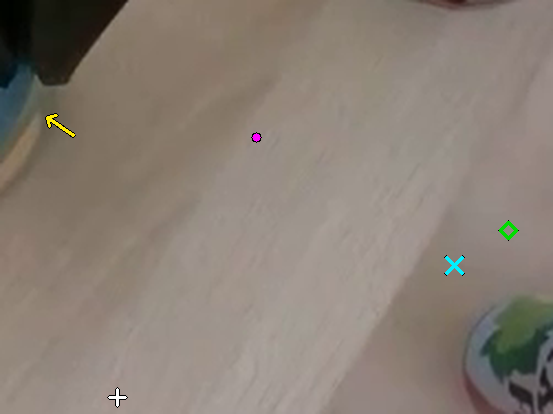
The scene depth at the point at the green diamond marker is 33.2 centimeters.
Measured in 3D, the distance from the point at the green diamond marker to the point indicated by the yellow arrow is 23.0 centimeters.
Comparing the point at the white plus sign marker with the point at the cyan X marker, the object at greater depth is the point at the cyan X marker.
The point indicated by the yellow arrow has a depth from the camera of 15.7 centimeters.
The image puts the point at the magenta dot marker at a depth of 16.6 centimeters.
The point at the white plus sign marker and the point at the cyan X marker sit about 20.2 centimeters from each other.
